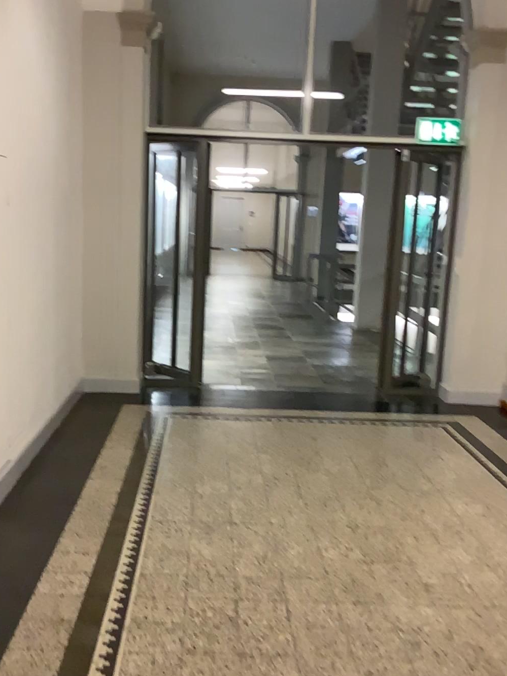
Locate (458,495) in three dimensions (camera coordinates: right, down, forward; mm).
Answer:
(1152, 886, 4571)

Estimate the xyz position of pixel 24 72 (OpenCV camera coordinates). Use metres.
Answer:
(-1.21, -1.40, 4.27)

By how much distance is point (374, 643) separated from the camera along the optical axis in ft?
9.62

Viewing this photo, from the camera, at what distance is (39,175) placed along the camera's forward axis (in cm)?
477

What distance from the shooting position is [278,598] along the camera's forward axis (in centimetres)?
324

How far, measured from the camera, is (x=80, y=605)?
3074 millimetres

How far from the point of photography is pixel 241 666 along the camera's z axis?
2731 millimetres

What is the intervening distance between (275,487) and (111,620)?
1.69 meters

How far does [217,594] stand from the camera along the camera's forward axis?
3241 mm

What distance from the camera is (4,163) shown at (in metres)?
3.92

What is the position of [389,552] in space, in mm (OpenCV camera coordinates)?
(629, 992, 3743)

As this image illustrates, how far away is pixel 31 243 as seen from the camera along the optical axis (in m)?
4.63

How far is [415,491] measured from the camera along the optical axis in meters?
4.60
